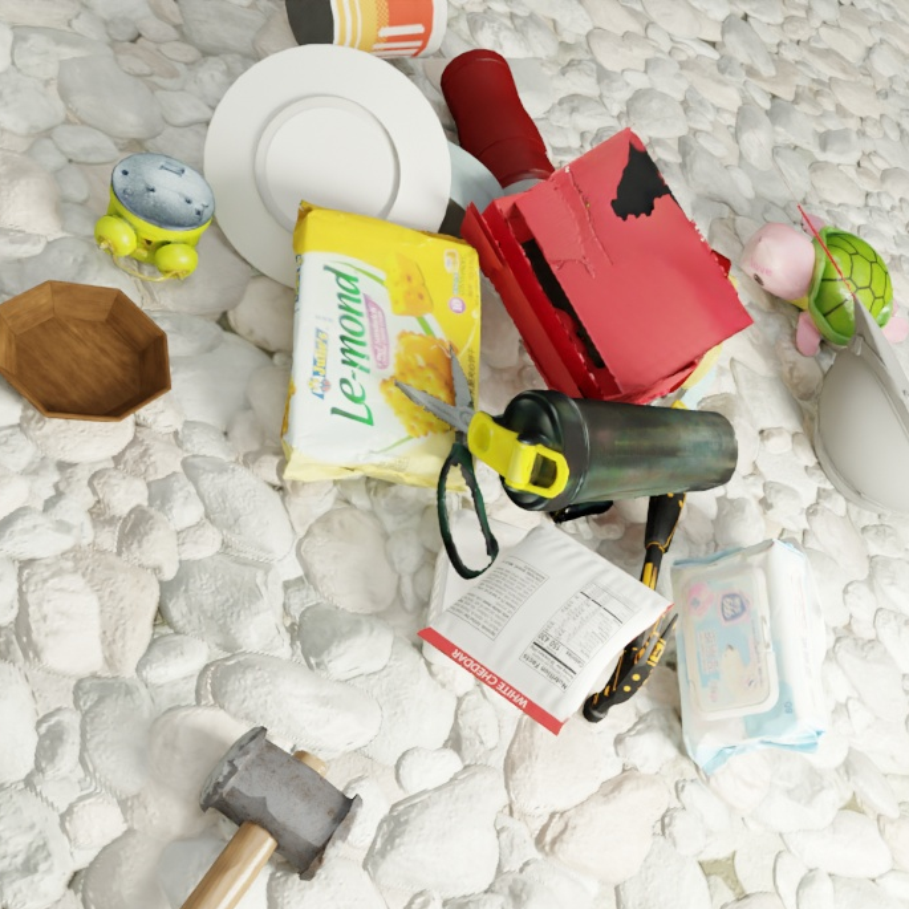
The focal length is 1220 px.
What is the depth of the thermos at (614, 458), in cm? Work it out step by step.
Edges: (503, 479), (737, 446)
Actual span parallel to the image plane ~ 19.0 cm
Apparent span = sqrt((737 - 503)**2 + (479 - 446)**2) = 236 px
Depth = focal length * actual span / apparent span = 1220 * 19.0 / 236 = 98.2 cm
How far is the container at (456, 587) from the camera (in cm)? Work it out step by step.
Edges: (519, 525), (436, 677)
Actual span parallel to the image plane ~ 13.6 cm
Apparent span = sqrt((519 - 436)**2 + (677 - 525)**2) = 173 px
Depth = focal length * actual span / apparent span = 1220 * 13.6 / 173 = 95.9 cm
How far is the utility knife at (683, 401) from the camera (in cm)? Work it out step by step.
Edges: (704, 356), (703, 490)
Actual span parallel to the image plane ~ 13.3 cm
Apparent span = sqrt((704 - 703)**2 + (490 - 356)**2) = 134 px
Depth = focal length * actual span / apparent span = 1220 * 13.3 / 134 = 121.1 cm
